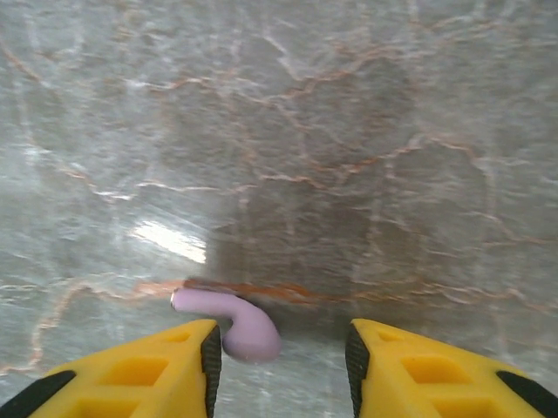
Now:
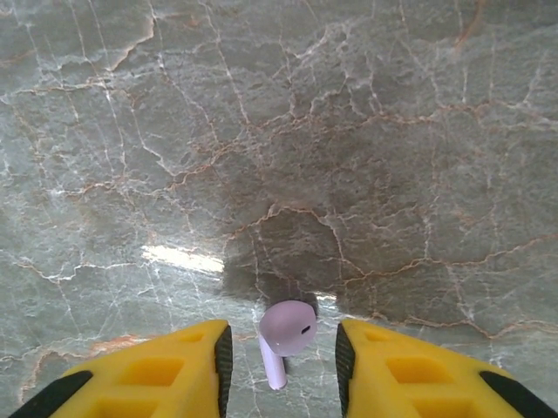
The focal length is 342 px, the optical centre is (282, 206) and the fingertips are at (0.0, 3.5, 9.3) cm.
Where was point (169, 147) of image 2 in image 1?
[301, 41]
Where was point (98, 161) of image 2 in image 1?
[201, 49]
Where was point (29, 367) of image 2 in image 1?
[53, 302]
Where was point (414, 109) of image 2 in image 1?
out of view
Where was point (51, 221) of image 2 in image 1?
[122, 121]
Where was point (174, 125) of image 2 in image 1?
[314, 13]
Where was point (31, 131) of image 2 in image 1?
[121, 0]
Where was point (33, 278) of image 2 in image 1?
[82, 192]
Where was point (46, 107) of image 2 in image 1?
out of view
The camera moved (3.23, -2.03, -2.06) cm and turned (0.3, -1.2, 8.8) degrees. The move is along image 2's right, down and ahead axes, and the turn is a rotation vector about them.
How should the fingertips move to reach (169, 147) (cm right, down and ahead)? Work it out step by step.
In image 1: (301, 41)
Lens distortion: small
Corrected for the turn = (301, 41) rotated by (-0.3, 1.2, -8.8) degrees = (283, 42)
Shift in x = 283 − 169 = 114 px
Pixels from centre = 283 − 282 = 1 px
Depth = (focal length × move right − pixels from centre × move ahead) / shift = (342 × 3.23 − 1 × (-2.06)) / 114 = (1104.66 − (-2.06)) / 114 = 1106.72 / 114 = 9.7 cm
Right of the camera = (x − centre x) × depth / focal length = (169 − 282) × 9.7 / 342 = -3.2 cm
Down from the camera = (y − centre y) × depth / focal length = (147 − 206) × 9.7 / 342 = -1.7 cm
From the fingertips = (right, down, depth) − fingertips = (-3.2, -1.7, 9.7) − (0.0, 3.5, 9.3) = (-3.2, -5.2, 0.4) cm
Would the fingertips close on that exact spot? no
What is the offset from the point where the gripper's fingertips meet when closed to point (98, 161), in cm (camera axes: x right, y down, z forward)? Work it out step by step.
In image 1: (201, 49)
Lens distortion: small
Corrected for the turn = (201, 49) rotated by (-0.3, 1.2, -8.8) degrees = (186, 66)
Shift in y = 66 − 161 = -95 px
Pixels from centre = 66 − 206 = -140 px
Depth = (focal length × move down − pixels from centre × move ahead) / shift = (342 × (-2.03) − (-140) × (-2.06)) / (-95) = (-694.26 − 288.4) / (-95) = -982.66 / (-95) = 10.3 cm
Right of the camera = (x − centre x) × depth / focal length = (98 − 282) × 10.3 / 342 = -5.5 cm
Down from the camera = (y − centre y) × depth / focal length = (161 − 206) × 10.3 / 342 = -1.4 cm
From the fingertips = (right, down, depth) − fingertips = (-5.5, -1.4, 10.3) − (0.0, 3.5, 9.3) = (-5.5, -4.9, 1.0) cm
Would the fingertips close on that exact spot? no
